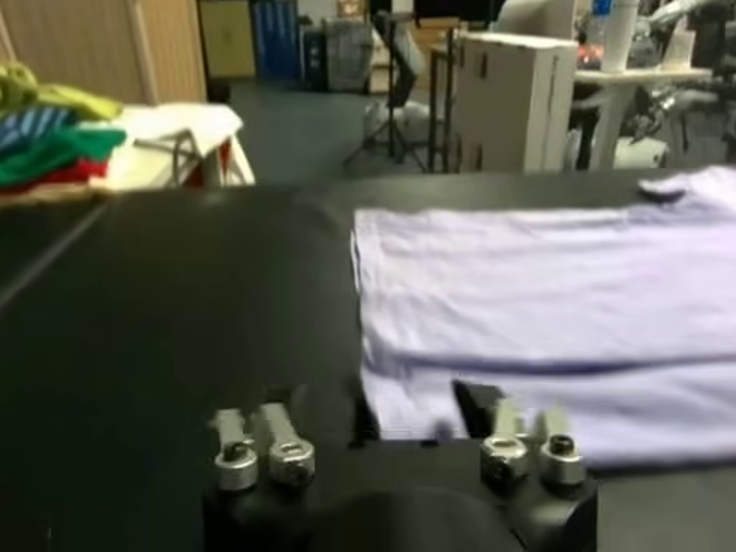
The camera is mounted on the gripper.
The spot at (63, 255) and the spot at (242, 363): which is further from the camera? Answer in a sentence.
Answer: The spot at (63, 255) is more distant.
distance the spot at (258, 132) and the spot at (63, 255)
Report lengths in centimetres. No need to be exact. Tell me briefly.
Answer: approx 408 centimetres
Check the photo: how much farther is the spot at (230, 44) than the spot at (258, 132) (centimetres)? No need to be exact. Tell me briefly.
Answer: Approximately 300 centimetres.
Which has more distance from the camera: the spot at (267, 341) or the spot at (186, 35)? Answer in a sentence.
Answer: The spot at (186, 35) lies farther out.
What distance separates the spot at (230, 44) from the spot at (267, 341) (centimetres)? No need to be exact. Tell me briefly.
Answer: About 803 centimetres, straight-line.
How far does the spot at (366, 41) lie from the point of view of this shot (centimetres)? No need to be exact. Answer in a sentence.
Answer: I'd estimate 566 centimetres.
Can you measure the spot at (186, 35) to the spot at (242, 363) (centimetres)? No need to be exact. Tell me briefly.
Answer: Roughly 235 centimetres in a straight line.
